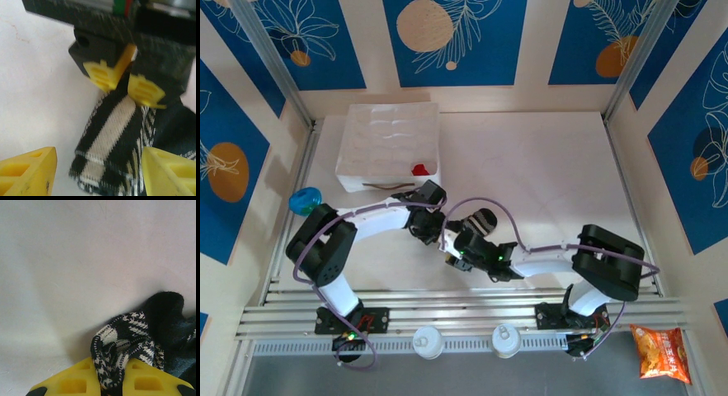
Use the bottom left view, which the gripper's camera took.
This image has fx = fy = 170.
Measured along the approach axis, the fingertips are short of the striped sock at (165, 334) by 0.3 in.
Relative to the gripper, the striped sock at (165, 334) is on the right.
